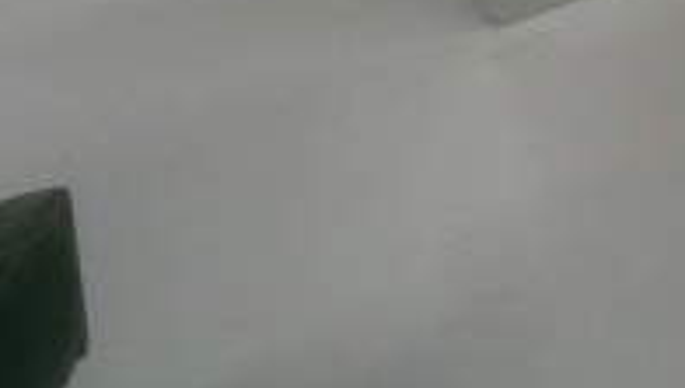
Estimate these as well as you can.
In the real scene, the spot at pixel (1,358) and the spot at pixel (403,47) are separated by 0.14 meters, point to point.
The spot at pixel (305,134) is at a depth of 0.17 meters.
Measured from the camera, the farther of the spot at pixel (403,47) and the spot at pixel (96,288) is the spot at pixel (403,47).
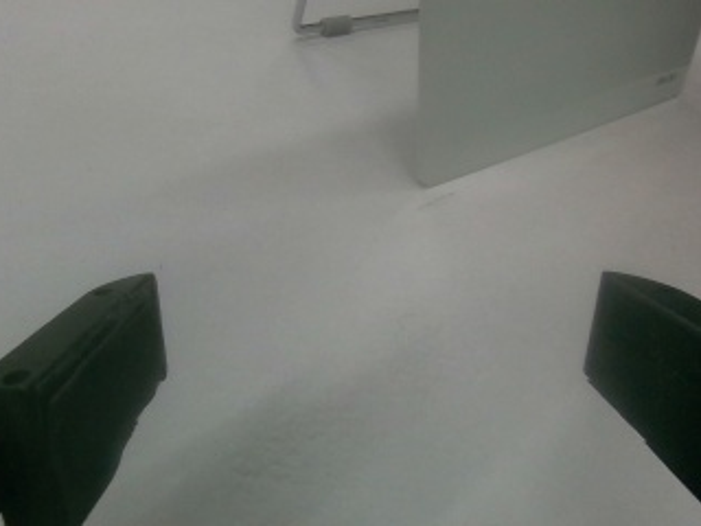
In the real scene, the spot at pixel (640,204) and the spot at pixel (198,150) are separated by 0.21 meters, point to point.
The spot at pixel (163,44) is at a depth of 0.25 meters.
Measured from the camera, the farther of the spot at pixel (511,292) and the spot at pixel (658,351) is the spot at pixel (511,292).
